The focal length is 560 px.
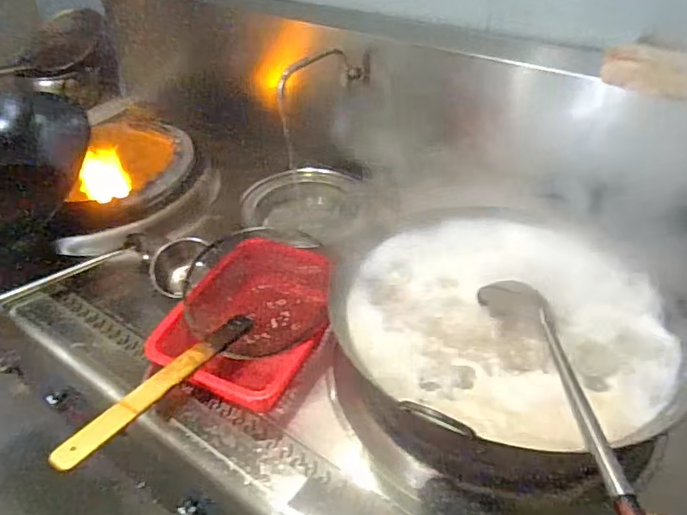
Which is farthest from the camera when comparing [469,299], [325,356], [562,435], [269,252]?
[269,252]

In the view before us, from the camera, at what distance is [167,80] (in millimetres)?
1983

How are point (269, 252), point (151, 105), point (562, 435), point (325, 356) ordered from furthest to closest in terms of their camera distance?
1. point (151, 105)
2. point (269, 252)
3. point (325, 356)
4. point (562, 435)

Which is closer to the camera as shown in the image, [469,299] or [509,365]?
[509,365]

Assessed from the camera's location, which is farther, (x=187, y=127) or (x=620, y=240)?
(x=187, y=127)

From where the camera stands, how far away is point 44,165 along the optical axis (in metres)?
1.307

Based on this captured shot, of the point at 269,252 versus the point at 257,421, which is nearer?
the point at 257,421

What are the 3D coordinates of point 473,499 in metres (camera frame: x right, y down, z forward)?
(0.181, 0.339, 0.797)

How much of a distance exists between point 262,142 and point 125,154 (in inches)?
24.31

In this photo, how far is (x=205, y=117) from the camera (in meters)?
2.023

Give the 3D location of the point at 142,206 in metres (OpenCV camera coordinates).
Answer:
(-0.478, -0.120, 1.300)

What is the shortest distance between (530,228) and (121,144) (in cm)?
111.2

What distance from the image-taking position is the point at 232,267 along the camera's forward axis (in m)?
1.094

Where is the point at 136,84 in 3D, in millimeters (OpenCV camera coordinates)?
(-744, -623, 1966)

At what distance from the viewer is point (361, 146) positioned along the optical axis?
4.138 ft

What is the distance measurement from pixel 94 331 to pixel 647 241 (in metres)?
0.947

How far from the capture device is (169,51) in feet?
6.427

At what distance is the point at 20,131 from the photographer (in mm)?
1268

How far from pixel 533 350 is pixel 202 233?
0.826 m

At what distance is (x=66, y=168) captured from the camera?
1.325 metres

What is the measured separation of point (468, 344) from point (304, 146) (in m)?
0.646

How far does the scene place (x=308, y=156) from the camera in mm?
1284

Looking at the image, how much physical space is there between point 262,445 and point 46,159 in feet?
2.973
